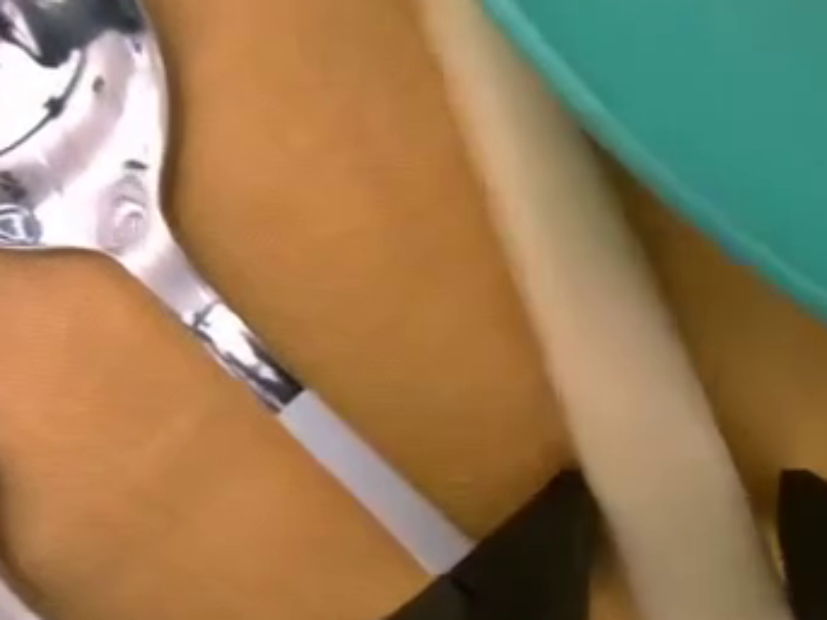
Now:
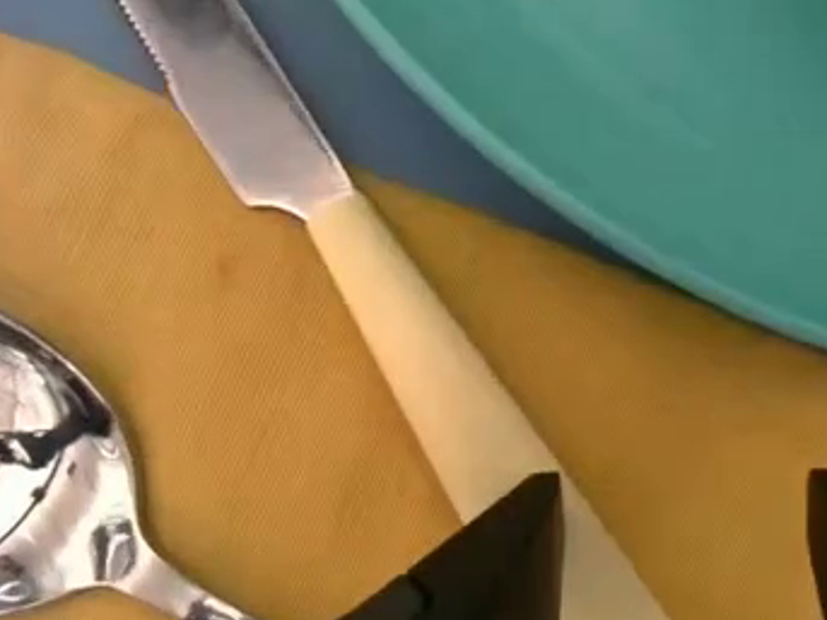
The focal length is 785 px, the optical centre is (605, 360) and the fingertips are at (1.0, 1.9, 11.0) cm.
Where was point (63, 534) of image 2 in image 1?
[77, 168]
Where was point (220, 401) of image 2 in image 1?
[287, 83]
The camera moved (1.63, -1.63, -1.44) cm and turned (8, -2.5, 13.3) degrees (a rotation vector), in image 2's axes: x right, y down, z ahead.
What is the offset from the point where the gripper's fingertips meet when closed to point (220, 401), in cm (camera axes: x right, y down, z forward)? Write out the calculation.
In image 1: (287, 83)
Lens distortion: small
Without the rotation = (287, 83) rotated by (-8, 2.5, -13.3) degrees = (295, 276)
Disparity in y = 276 - 401 = -125 px
Pixels from centre = 276 - 360 = -84 px
Depth = (focal length × move down - pixels from centre × move ahead) / disparity = (785 × (-1.63) - (-84) × (-1.44)) / (-125) = (-1279.55 - 120.96) / (-125) = -1400.51 / (-125) = 11.2 cm
Right of the camera = (x - centre x) × depth / focal length = (220 - 605) × 11.2 / 785 = -5.5 cm
Down from the camera = (y - centre y) × depth / focal length = (401 - 360) × 11.2 / 785 = 0.6 cm
Offset = (right, down, depth) - fingertips = (-5.5, 0.6, 11.2) - (1.0, 1.9, 11.0) = (-6.5, -1.3, 0.2) cm
If I closed now, would that point be between the fingertips? no
